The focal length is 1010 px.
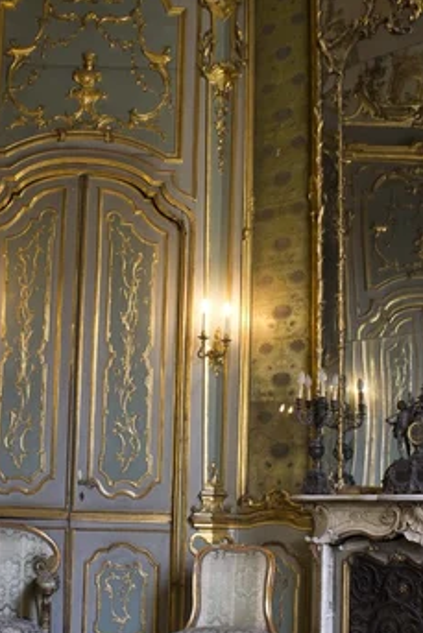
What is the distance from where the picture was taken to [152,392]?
585 centimetres

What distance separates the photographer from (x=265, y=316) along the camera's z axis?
19.2 ft

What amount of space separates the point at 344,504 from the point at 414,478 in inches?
15.4

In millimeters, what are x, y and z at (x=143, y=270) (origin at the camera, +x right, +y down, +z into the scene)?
(-408, -273, 6014)

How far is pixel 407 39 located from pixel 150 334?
2.14m

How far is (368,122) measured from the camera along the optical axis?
219 inches

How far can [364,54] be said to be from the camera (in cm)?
570

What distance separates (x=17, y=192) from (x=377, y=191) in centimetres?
214

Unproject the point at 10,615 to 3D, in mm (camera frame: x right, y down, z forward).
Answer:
(-1055, 1569, 5148)

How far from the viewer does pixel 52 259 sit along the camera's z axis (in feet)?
19.6

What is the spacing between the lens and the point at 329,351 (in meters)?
5.43

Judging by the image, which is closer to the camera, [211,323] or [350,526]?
[350,526]

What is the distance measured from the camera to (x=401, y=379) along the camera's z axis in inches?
200

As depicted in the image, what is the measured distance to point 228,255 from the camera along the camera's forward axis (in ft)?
19.8

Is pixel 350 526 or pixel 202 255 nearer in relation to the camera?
pixel 350 526

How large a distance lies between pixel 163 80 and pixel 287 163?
978 millimetres

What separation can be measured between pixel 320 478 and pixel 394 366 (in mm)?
681

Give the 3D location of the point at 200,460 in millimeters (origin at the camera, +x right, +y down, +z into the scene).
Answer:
(-63, 825, 5726)

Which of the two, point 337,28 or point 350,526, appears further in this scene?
point 337,28

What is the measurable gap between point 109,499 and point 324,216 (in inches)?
78.3

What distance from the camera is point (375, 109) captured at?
556cm
